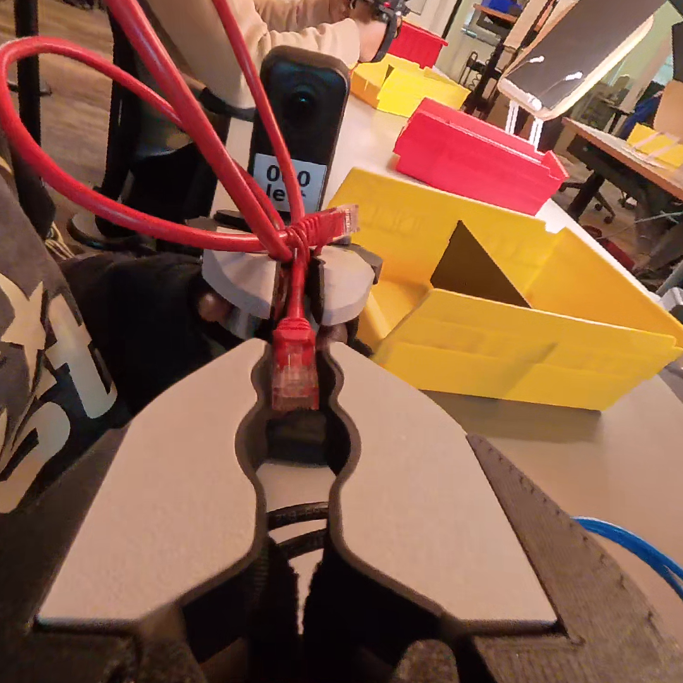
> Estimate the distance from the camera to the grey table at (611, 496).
424 millimeters.
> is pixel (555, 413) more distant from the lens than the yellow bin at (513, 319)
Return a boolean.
True
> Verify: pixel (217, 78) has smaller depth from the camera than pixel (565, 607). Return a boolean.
False
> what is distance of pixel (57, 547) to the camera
67 millimeters.
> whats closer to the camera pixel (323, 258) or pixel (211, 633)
Pixel (211, 633).
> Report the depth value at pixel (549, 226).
1055 millimeters.
